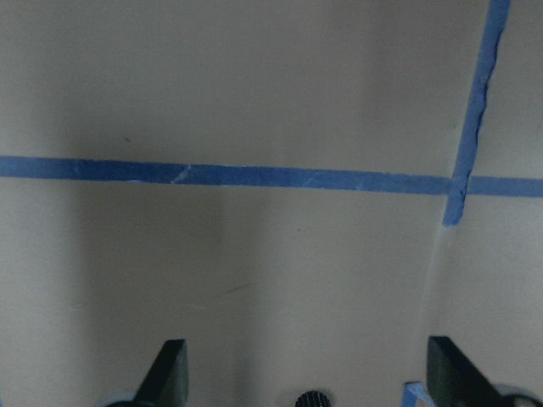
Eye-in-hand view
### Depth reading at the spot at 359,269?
approx. 21.1 centimetres

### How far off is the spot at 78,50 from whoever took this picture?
approx. 16.7 centimetres

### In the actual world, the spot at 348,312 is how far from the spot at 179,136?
approx. 13.0 centimetres

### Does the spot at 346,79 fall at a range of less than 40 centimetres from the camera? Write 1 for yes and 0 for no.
1

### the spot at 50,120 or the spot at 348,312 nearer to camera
the spot at 50,120

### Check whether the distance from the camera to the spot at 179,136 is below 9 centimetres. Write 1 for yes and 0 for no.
0

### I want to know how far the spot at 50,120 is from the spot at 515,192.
approx. 23.0 centimetres

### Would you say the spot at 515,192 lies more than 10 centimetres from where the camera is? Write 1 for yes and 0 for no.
1

